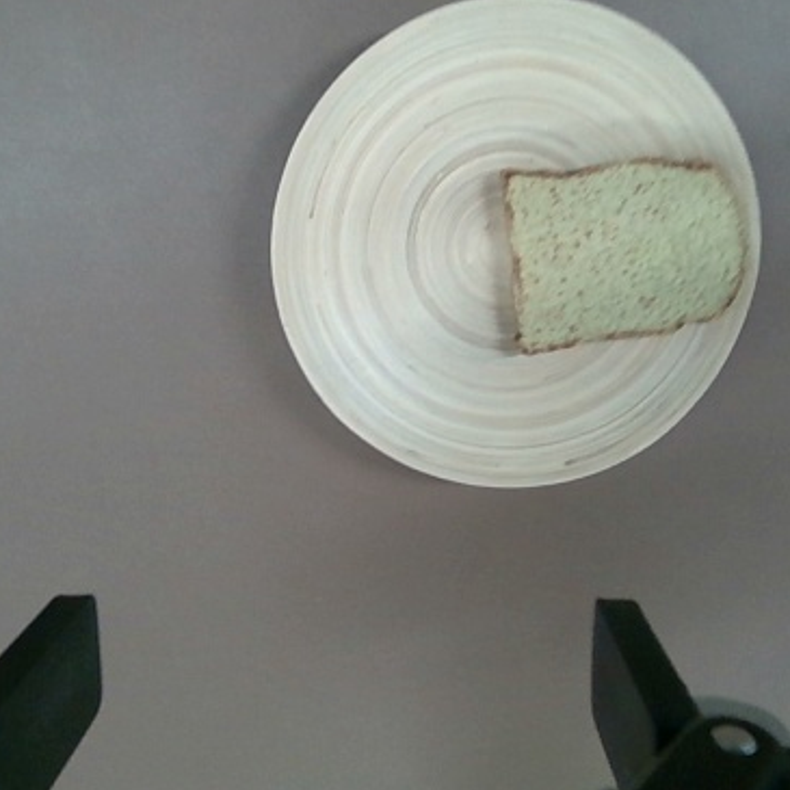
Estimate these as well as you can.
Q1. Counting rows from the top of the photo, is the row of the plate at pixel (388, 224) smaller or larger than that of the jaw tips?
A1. smaller

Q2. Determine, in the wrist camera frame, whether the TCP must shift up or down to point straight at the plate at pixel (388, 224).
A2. up

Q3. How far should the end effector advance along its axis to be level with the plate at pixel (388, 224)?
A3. 37.2 centimeters

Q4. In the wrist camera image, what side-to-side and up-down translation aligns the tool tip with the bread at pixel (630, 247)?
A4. right 15.4 centimeters; up 8.3 centimeters

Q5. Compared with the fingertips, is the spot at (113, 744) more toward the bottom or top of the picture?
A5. bottom

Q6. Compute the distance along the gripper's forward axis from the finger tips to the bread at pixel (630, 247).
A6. 36.4 centimeters

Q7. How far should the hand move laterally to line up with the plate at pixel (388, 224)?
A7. right 0.3 centimeters

